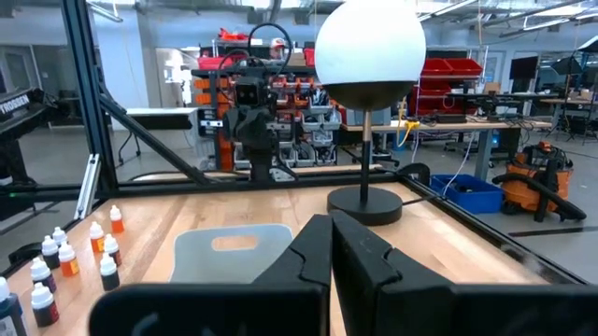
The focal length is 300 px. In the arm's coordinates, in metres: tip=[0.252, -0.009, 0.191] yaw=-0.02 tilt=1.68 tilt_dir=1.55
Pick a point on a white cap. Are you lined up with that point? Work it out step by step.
White cap: pixel (42, 298)
Where the gripper would land if lowered straight down: below the image
Error right in the image ≈ -0.293 m
Error up in the image ≈ 0.177 m
Image right, in the arm's axes = (cos(yaw), sin(yaw)) = (cos(-0.02), sin(-0.02)) = (1.000, -0.020)
Image up, in the arm's axes = (-sin(yaw), cos(yaw)) = (0.020, 1.000)
Move = error right · image right + error up · image up = -0.293 · (1.000, -0.020) + 0.177 · (0.020, 1.000) = (-0.289, 0.183) m
Target = tip + move = (0.252, -0.009) + (-0.289, 0.183) = (-0.037, 0.174) m
Length of the move = √((-0.289)² + 0.183²) = 0.342 m
Lined up (within 0.02 m)? 0.342 ≥ 0.02, so no
